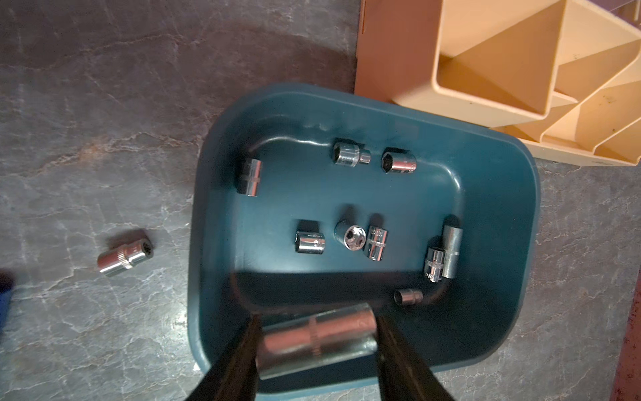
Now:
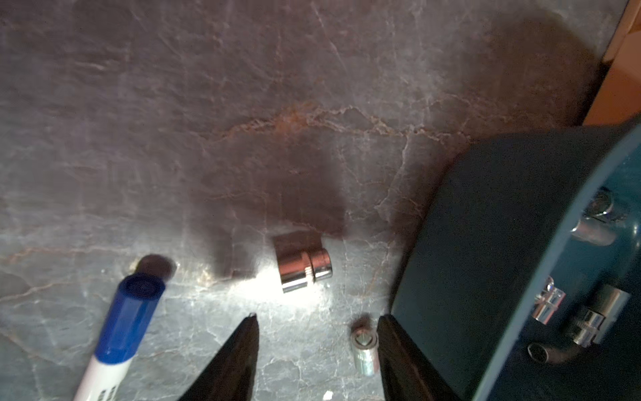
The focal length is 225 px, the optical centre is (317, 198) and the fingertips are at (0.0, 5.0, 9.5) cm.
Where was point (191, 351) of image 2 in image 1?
[52, 341]
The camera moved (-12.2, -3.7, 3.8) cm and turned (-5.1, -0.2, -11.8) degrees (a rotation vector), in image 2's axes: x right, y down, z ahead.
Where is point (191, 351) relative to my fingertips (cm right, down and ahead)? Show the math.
Same point in image 1: (52, 341)
Lens distortion: small
With the camera's turn undone = (52, 341) rotated by (5.1, 0.2, 11.8) degrees = (44, 261)
Shift in x = 44 - 191 = -147 px
Pixels from centre = 44 - 317 = -273 px
Depth = (focal length × move right - pixels from centre × move ahead) / shift = (225 × (-12.2) - (-273) × 3.8) / (-147) = (-2745 - (-1037.4)) / (-147) = -1707.6 / (-147) = 11.6 cm
Right of the camera ≈ -6.5 cm
Down from the camera ≈ 7.4 cm
From the fingertips = (right, down, depth) - fingertips = (-6.5, 7.4, 11.6) - (0.0, 5.0, 9.5) = (-6.5, 2.4, 2.1) cm
Would the fingertips close on that exact spot? no
